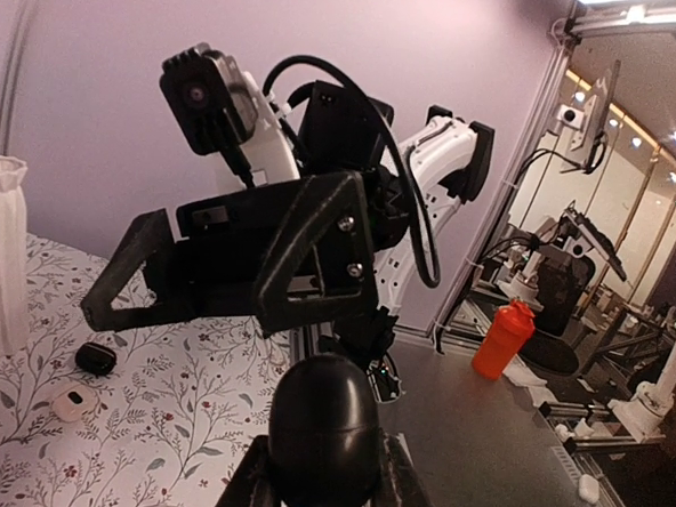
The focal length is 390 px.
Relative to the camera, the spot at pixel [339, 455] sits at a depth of 6.9 cm.
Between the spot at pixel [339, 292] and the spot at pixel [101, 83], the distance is 68.3 cm.
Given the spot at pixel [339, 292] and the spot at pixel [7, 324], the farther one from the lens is the spot at pixel [7, 324].
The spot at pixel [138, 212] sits 68.1 cm from the camera.
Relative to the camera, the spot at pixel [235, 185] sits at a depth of 21.5 cm.
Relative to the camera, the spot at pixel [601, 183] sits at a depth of 364.6 cm.
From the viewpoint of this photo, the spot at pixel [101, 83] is 57.9 cm away.
